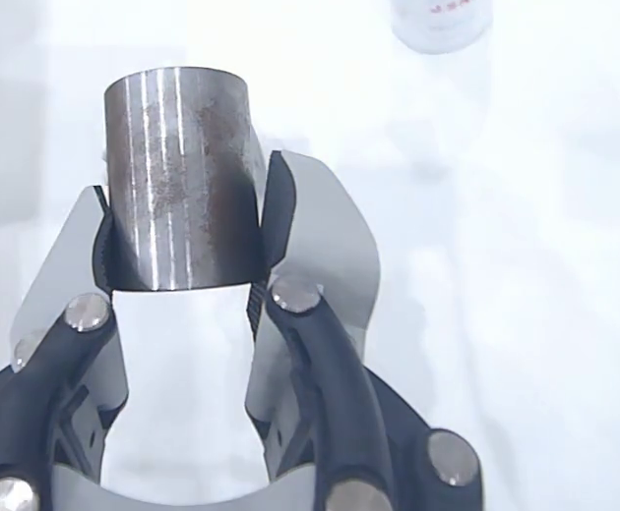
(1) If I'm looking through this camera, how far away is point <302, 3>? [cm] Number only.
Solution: 22.6
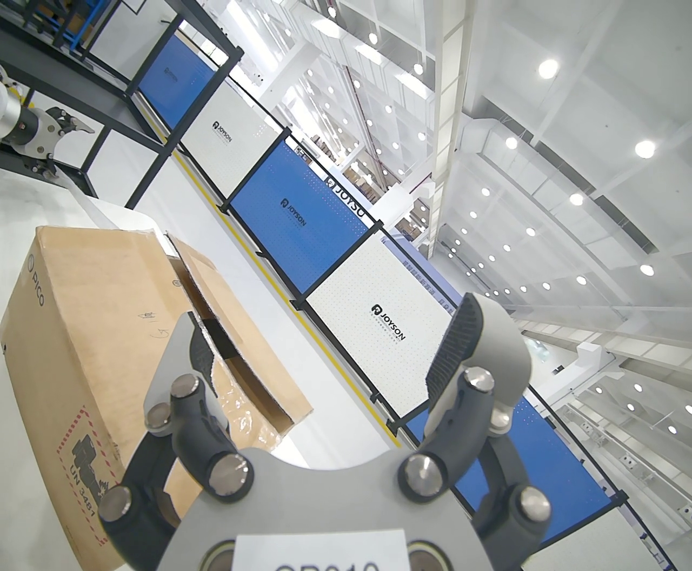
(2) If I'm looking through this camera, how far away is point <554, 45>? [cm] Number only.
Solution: 307.0
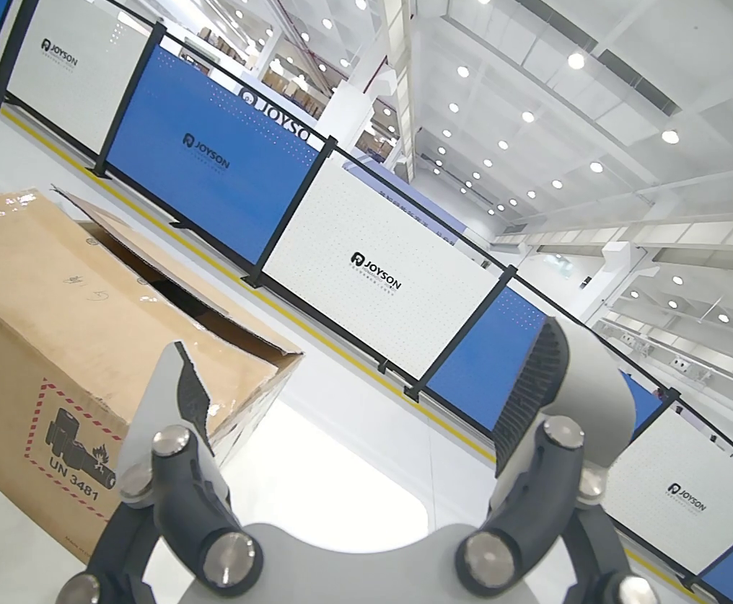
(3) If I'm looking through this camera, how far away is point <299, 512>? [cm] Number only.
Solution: 43.0
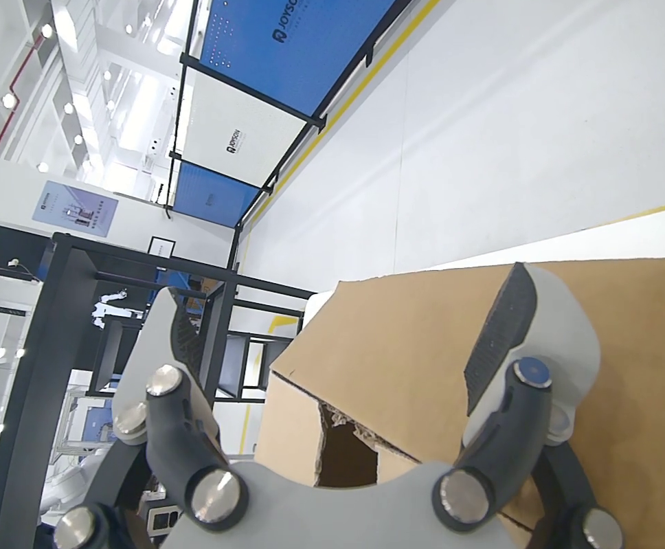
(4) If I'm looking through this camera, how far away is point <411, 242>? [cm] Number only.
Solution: 136.8
